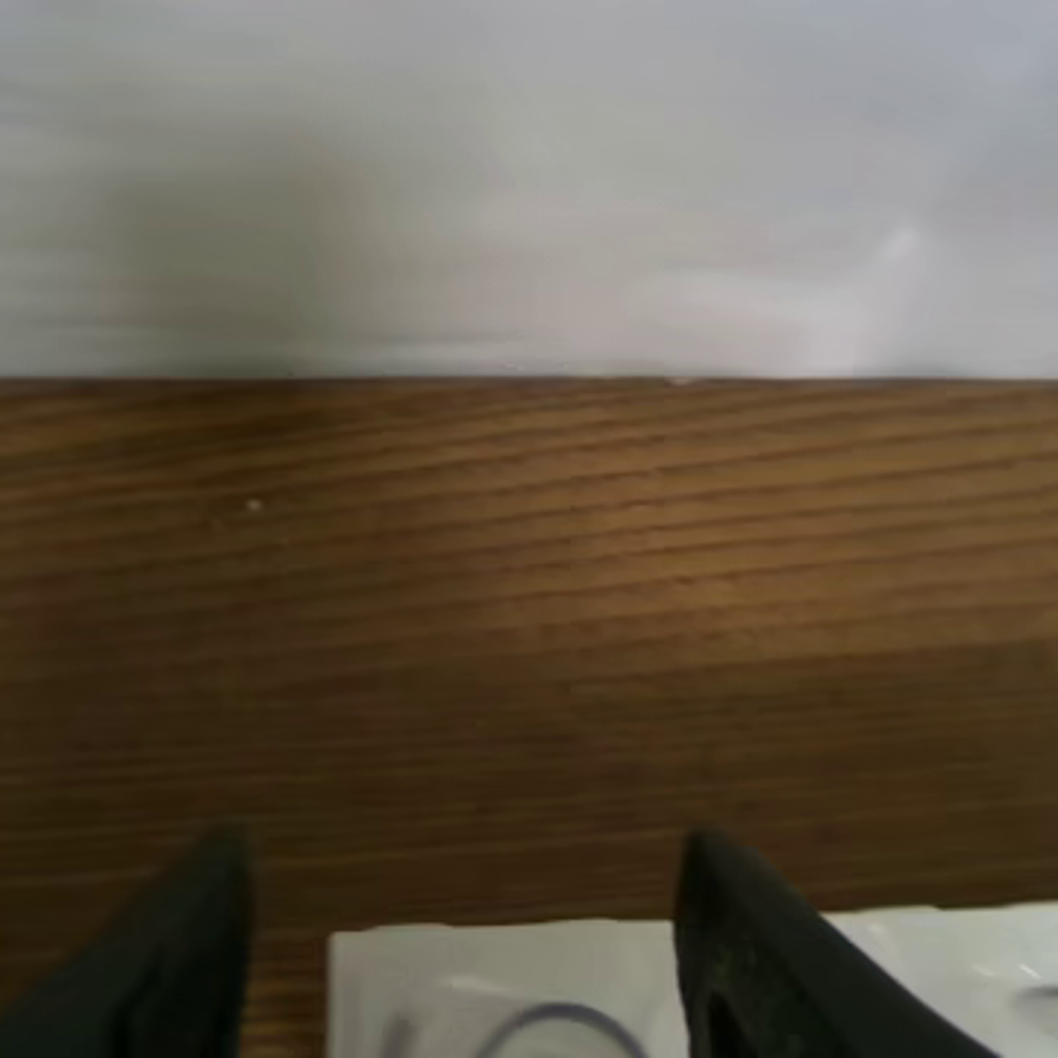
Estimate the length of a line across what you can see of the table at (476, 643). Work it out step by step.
Actual size ≈ 13.6 cm
Opposite edges: (476, 383), (476, 921)
Apparent size = 921 − 383 = 538 px
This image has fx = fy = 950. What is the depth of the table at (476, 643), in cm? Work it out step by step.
Distance = focal length × actual size / apparent size = 950 × 13.6 / 538 = 24.0 cm
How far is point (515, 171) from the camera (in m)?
0.199
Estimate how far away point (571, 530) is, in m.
0.244
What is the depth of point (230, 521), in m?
0.237
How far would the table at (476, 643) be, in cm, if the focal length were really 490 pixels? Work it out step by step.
Distance = focal length × actual size / apparent size = 490 × 13.6 / 538 = 12.4 cm
